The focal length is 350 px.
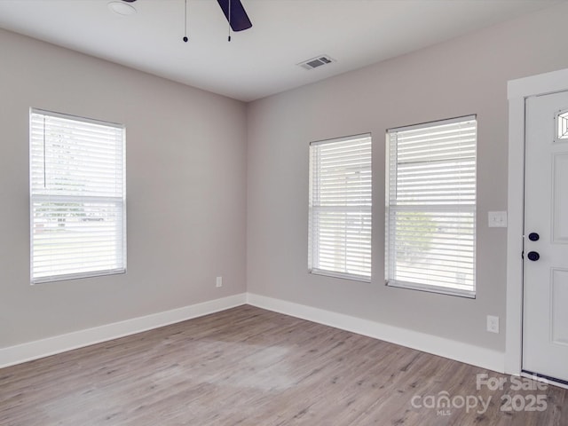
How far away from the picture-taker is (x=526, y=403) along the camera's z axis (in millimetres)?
2326

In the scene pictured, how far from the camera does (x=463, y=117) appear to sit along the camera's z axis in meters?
3.00

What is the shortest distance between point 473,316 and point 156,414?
253 cm

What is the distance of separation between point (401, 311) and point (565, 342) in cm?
123

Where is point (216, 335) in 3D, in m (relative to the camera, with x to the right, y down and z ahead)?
(-0.71, 1.27, 3.63)

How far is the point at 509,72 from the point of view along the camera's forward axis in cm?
276

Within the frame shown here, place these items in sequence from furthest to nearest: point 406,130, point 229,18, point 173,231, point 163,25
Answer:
point 173,231, point 406,130, point 163,25, point 229,18

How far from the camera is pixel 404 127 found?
336 centimetres

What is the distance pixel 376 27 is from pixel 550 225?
203cm

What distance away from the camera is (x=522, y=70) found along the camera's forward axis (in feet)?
8.88

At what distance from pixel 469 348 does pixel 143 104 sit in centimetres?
393

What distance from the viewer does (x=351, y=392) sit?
2.49 meters

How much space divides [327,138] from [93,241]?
8.77 feet

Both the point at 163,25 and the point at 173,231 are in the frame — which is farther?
the point at 173,231

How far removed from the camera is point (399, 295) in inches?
133

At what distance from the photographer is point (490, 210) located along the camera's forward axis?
285 centimetres

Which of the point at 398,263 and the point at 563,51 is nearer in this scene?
the point at 563,51

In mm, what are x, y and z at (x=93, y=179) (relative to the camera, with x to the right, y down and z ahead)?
(-1861, -325, 3418)

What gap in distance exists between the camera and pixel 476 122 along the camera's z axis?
9.64ft

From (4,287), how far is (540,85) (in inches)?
178

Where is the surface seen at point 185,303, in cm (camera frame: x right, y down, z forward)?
(-118, 108, 416)

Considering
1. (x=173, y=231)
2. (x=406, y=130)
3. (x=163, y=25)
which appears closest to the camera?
(x=163, y=25)
